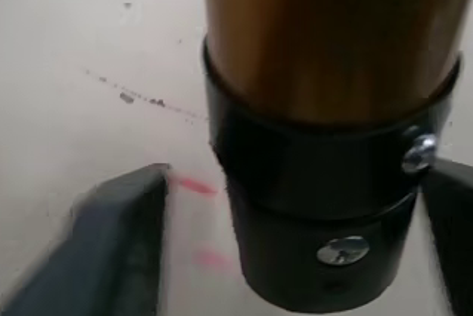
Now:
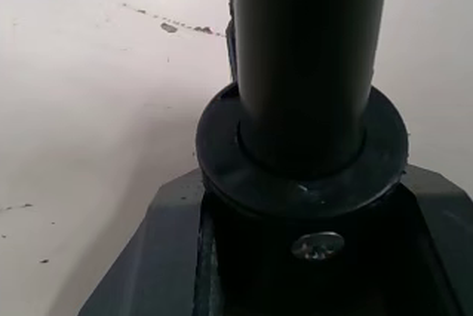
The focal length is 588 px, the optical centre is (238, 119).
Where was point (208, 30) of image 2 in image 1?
[161, 103]
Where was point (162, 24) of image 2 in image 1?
[121, 94]
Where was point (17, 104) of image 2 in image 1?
out of view
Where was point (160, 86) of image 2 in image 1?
[118, 156]
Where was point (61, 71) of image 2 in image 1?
[25, 135]
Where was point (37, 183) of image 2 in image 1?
[1, 246]
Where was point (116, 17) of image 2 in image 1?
[78, 83]
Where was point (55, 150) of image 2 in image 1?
[19, 214]
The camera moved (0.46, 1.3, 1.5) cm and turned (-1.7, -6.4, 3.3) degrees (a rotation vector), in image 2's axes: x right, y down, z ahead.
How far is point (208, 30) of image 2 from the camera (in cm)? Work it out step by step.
Same point in image 1: (161, 103)
Lens distortion: small
With the camera's turn undone = (161, 103) rotated by (1.7, 6.4, -3.3) degrees = (226, 88)
Parallax in y = 88 - 30 = 58 px
Pixels from centre = 88 - 119 = -31 px
Depth = (focal length · move down - pixels from centre · move ahead) / parallax = (588 · 1.3 - (-31) · 1.5) / 58 = (764.4 - (-46.5)) / 58 = 810.9 / 58 = 14.0 cm
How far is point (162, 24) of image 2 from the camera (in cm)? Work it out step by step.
Same point in image 1: (121, 94)
Lens distortion: small
With the camera's turn undone = (121, 94) rotated by (1.7, 6.4, -3.3) degrees = (186, 82)
Parallax in y = 82 - 24 = 58 px
Pixels from centre = 82 - 119 = -37 px
Depth = (focal length · move down - pixels from centre · move ahead) / parallax = (588 · 1.3 - (-37) · 1.5) / 58 = (764.4 - (-55.5)) / 58 = 819.9 / 58 = 14.1 cm
